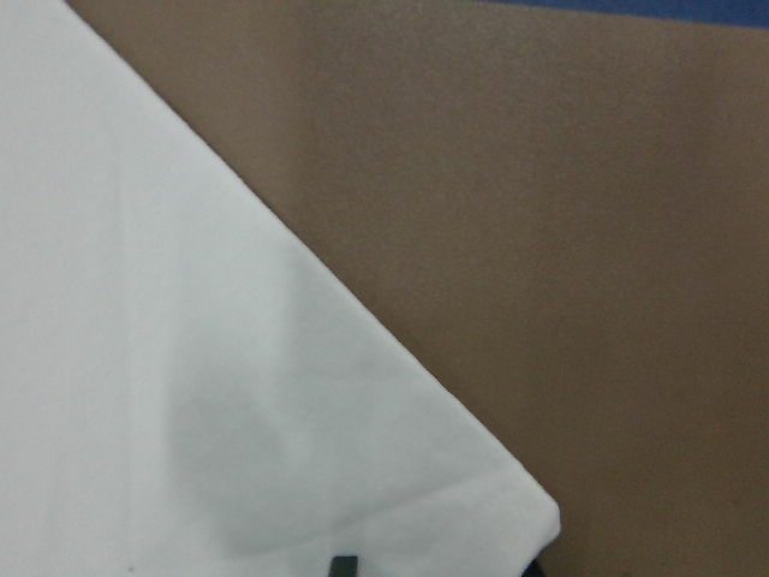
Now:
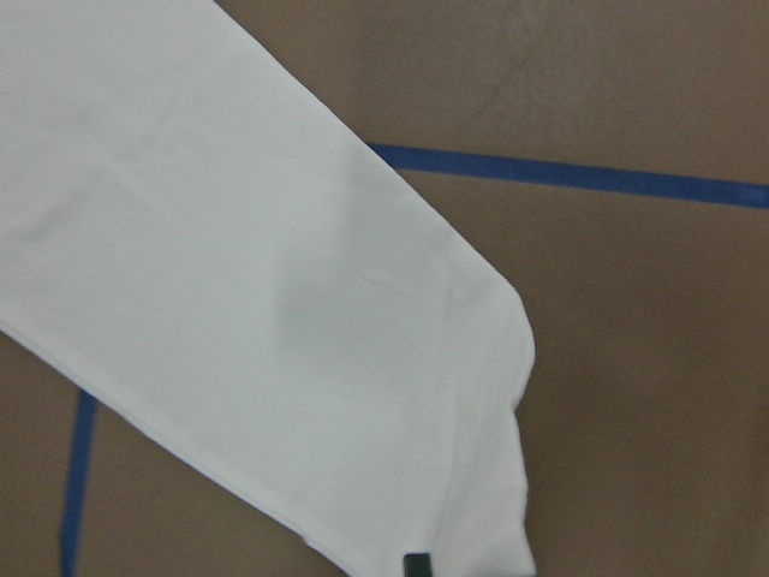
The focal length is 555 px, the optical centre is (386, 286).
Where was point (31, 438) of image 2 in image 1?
out of view
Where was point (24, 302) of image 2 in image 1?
out of view
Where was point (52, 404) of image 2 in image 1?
out of view
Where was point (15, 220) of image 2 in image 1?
out of view
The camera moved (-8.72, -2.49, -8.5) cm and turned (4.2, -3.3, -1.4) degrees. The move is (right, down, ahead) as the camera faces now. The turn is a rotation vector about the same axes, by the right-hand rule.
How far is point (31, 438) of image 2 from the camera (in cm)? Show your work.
Match in image 1: out of view, so can't triangulate
Depth ≈ 25.9 cm
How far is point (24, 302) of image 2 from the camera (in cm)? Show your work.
Match in image 1: out of view, so can't triangulate
Depth ≈ 26.2 cm
